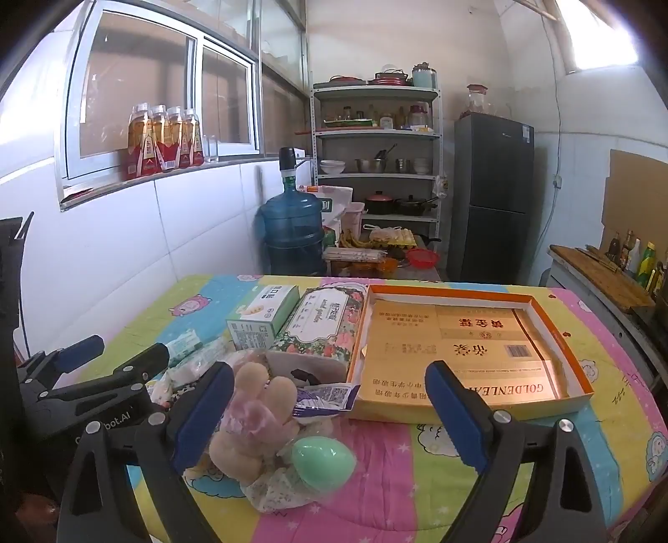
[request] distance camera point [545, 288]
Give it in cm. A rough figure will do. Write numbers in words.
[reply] Forty-three centimetres
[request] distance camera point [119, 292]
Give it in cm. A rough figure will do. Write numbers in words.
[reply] Thirty-nine centimetres
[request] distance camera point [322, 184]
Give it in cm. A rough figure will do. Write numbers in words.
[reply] Two hundred one centimetres
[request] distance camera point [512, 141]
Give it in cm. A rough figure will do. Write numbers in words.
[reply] One hundred twenty-five centimetres
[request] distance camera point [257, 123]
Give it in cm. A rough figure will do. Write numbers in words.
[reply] One hundred six centimetres
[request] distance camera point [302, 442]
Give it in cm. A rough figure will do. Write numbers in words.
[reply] Fifteen centimetres
